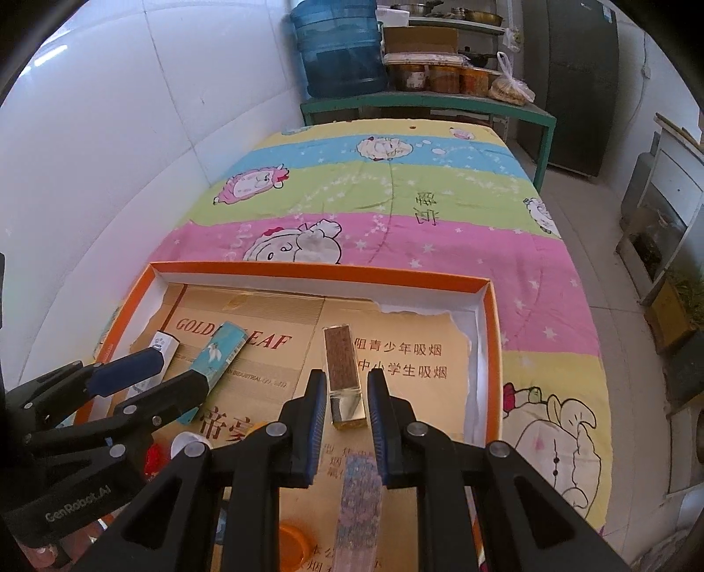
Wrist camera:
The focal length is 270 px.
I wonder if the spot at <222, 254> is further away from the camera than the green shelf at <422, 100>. No
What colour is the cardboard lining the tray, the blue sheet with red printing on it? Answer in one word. Brown
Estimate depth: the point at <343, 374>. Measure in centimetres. ~14.4 cm
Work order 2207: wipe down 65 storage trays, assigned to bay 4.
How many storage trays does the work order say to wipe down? The work order says to wipe down 65 storage trays.
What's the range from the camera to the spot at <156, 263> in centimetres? ~21.9 cm
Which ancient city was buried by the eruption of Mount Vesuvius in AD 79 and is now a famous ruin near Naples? The city was Pompeii.
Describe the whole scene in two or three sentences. A black gripper reaches over a tray lined with printed brown cardboard and holding several small objects. The tray rests on a striped cloth with cartoon characters, next to a white tiled wall. Behind it, a green table holds a big blue water bottle and some containers of food.
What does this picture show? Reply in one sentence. A black two-fingered gripper is held over an orange-rimmed tray of small items, which sits on a colourful cartoon-print cloth.
